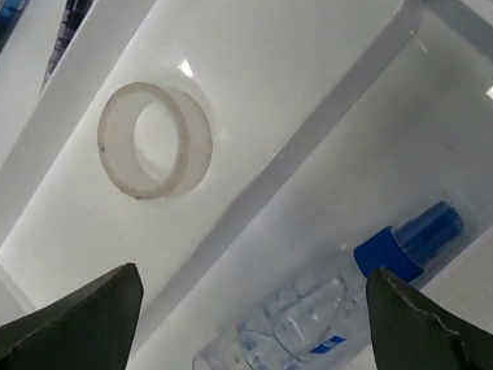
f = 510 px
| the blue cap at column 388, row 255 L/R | Right. |
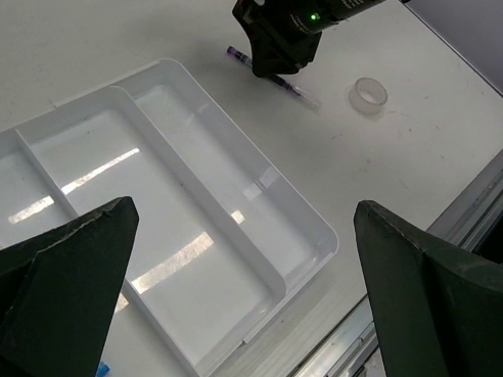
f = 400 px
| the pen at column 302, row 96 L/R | Right. |
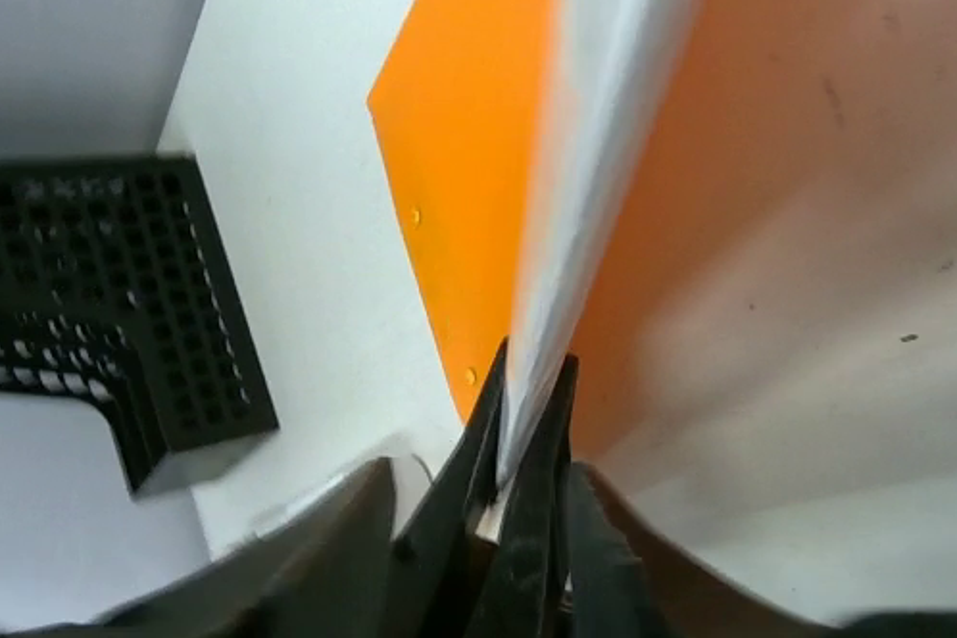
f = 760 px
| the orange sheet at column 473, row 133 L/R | Left. |
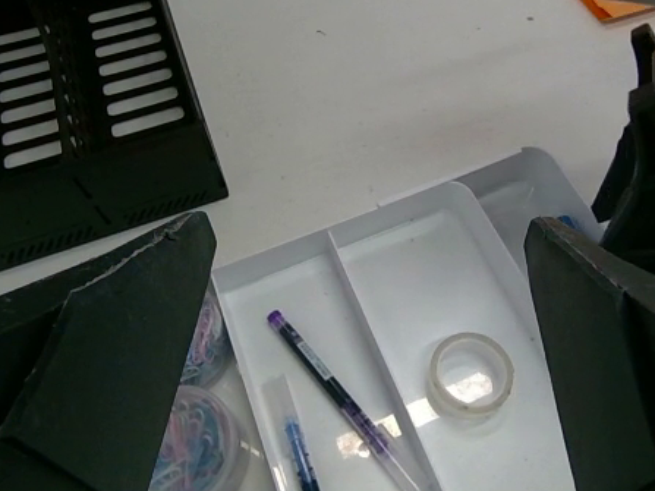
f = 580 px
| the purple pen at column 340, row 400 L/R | Left. |
